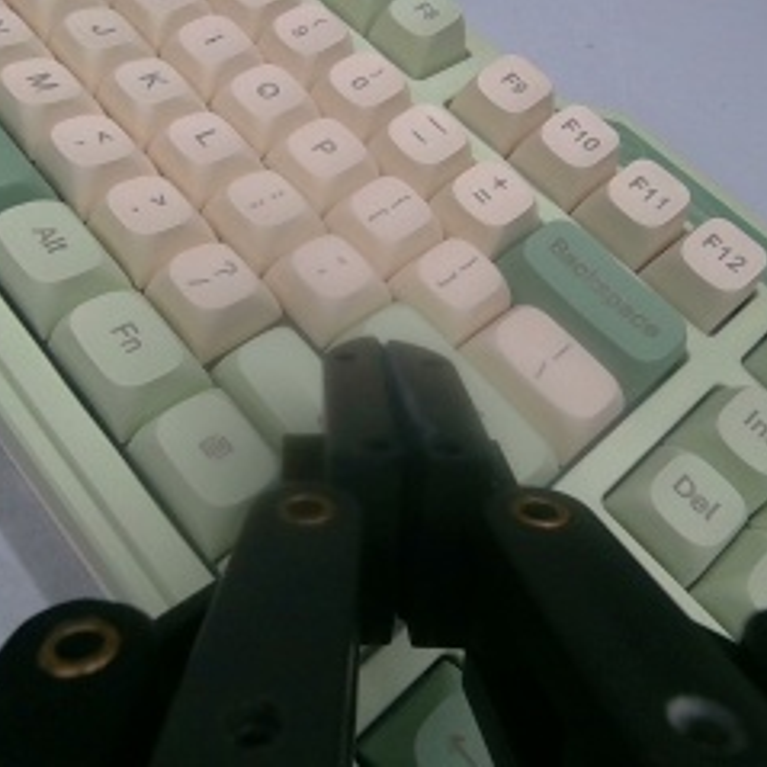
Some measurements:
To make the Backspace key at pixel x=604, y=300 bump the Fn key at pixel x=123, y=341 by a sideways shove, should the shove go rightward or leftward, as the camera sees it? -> leftward
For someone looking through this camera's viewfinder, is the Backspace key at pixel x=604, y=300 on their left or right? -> right
